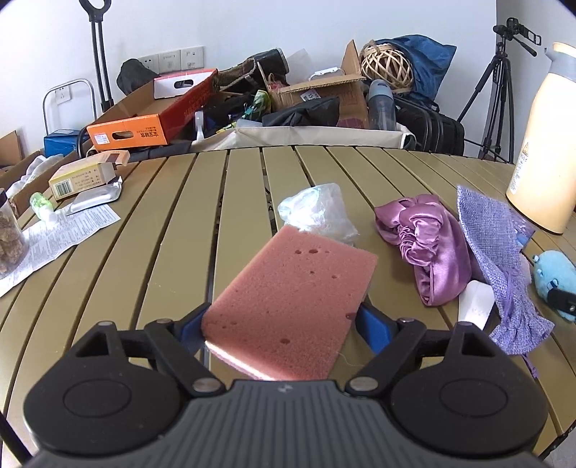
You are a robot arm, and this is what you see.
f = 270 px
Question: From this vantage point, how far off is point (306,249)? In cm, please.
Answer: Approx. 16.7 centimeters

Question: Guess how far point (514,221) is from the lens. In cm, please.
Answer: Approx. 18.6 centimeters

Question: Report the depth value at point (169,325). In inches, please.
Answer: Approx. 3.8 inches

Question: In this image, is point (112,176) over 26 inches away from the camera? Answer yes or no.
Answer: No

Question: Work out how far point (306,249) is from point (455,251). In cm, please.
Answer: Approx. 12.1 centimeters

